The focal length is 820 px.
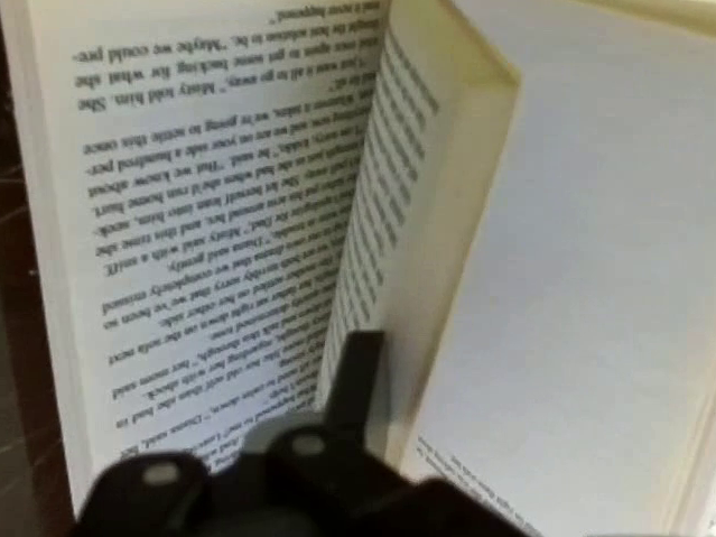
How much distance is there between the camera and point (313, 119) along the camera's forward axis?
0.689 feet

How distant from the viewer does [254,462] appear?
0.394ft

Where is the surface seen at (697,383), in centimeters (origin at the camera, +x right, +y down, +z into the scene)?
(6.5, 2.2, 15.2)

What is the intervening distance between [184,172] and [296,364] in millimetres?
74

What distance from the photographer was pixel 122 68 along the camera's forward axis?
17.4cm

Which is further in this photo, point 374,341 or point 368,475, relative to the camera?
point 374,341

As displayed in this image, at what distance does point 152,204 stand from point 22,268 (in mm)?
33

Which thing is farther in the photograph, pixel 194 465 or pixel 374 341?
pixel 374 341

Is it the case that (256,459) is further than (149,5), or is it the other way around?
(149,5)

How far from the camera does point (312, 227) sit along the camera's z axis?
22.4cm

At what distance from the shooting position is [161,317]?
0.677 feet

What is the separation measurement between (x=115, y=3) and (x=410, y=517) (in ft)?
0.401

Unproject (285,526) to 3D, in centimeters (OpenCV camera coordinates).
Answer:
(-0.9, 3.5, 11.3)

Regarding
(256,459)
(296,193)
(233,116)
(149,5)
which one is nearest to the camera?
(256,459)

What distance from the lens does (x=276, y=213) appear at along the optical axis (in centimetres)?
21.5

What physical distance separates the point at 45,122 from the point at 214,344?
7.4cm

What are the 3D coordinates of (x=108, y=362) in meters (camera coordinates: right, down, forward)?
(-0.058, 0.022, 0.202)

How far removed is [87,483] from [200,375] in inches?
1.48

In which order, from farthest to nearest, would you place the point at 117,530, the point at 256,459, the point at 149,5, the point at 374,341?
the point at 149,5
the point at 374,341
the point at 256,459
the point at 117,530

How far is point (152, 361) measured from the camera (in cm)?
21.0

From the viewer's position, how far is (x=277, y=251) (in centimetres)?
22.1

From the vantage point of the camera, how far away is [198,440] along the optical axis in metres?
0.232

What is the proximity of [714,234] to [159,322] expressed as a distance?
130 mm
